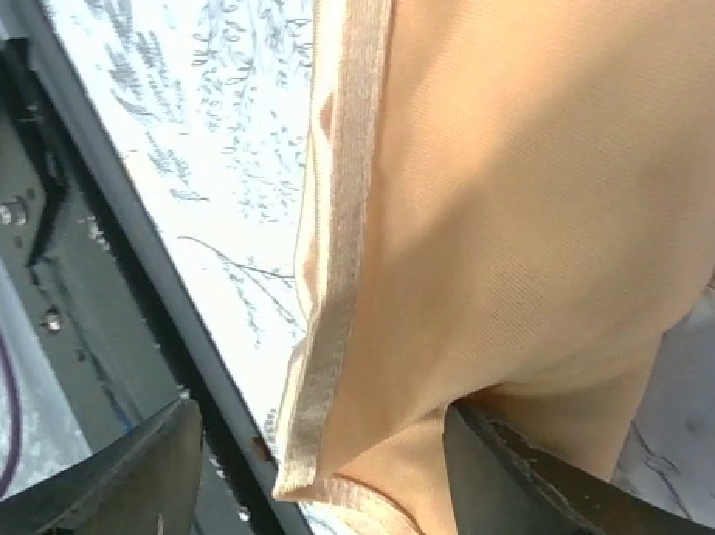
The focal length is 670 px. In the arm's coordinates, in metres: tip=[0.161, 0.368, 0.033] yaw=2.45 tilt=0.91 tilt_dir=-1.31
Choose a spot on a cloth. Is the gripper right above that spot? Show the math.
Cloth: pixel (549, 84)
Where the gripper would land: (322, 411)
Gap right in the image ≈ 0.043 m
Gap up in the image ≈ 0.069 m
Image right, in the arm's axes = (cos(yaw), sin(yaw)) = (cos(2.45), sin(2.45)) = (-0.770, 0.638)
Image up, in the arm's axes = (-sin(yaw), cos(yaw)) = (-0.638, -0.770)
Move = gap right × image right + gap up × image up = 0.043 × (-0.770, 0.638) + 0.069 × (-0.638, -0.770) = (-0.077, -0.026) m
New position = tip + move = (0.161, 0.368) + (-0.077, -0.026) = (0.084, 0.342) m
Distance to move = √((-0.077)² + (-0.026)²) = 0.081 m
Lined up (within 0.02 m)? 0.081 ≥ 0.02, so no
